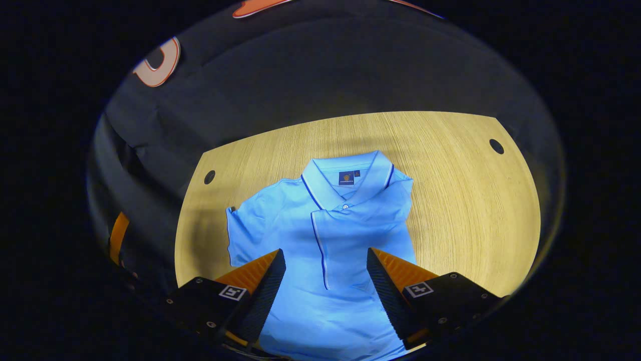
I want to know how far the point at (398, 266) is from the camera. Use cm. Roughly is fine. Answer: The depth is 10 centimeters.
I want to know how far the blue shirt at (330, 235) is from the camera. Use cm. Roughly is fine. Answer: The depth is 25 centimeters.
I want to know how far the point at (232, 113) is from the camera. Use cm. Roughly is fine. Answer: The depth is 36 centimeters.
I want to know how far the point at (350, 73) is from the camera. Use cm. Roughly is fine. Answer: The depth is 25 centimeters.
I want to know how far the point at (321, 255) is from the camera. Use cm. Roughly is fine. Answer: The depth is 24 centimeters.
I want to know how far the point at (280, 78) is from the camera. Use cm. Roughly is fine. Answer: The depth is 27 centimeters.
